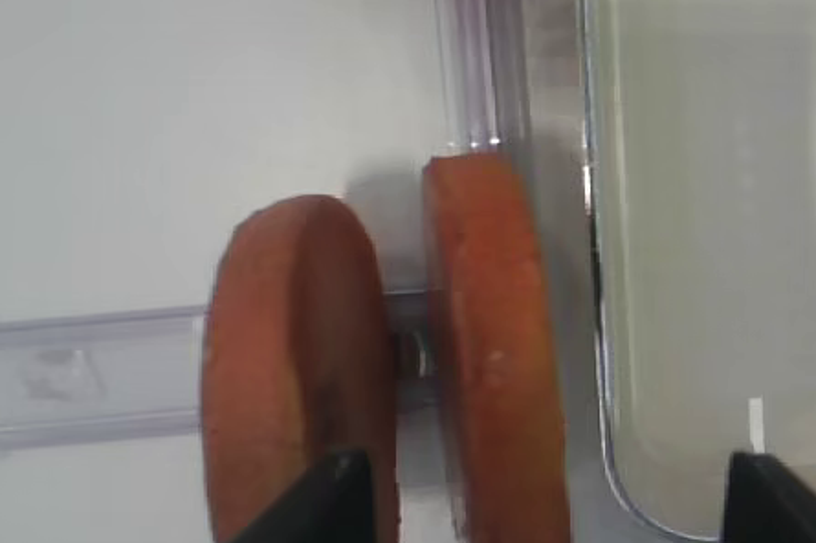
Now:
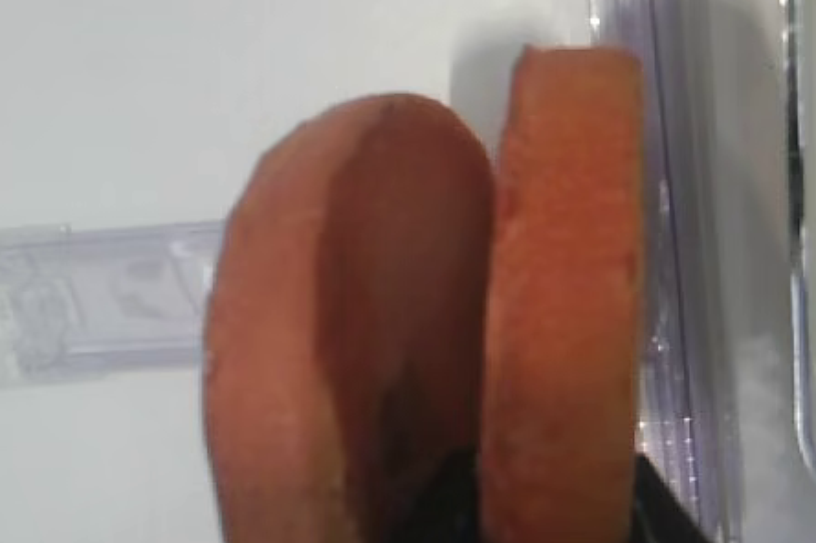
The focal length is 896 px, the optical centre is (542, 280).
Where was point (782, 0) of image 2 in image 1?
[583, 147]
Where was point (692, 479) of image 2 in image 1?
hidden
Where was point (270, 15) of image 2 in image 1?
[197, 146]
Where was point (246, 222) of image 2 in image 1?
[232, 266]
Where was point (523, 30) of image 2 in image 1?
[395, 167]
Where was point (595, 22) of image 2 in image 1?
hidden
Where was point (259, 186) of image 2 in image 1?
[237, 244]
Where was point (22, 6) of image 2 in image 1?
out of view
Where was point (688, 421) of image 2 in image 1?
hidden
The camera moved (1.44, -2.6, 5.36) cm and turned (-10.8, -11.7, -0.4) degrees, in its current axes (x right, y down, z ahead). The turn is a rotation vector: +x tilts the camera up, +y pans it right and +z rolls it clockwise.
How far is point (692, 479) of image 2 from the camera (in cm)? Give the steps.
In image 1: hidden, so can't triangulate
Estimated depth ≈ 20.5 cm
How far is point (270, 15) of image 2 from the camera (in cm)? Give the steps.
In image 1: (197, 146)
Lens distortion: small
Without the rotation = (197, 146) rotated by (10.8, 11.7, 0.4) degrees = (385, -23)
Disparity in x = 385 - 270 = 115 px
Pixels from centre = 385 - 542 = -157 px
Depth = (focal length · move right - pixels from centre · move ahead) / disparity = (896 · 1.44 - (-157) · 5.36) / 115 = (1290.24 - (-841.52)) / 115 = 2131.76 / 115 = 18.5 cm
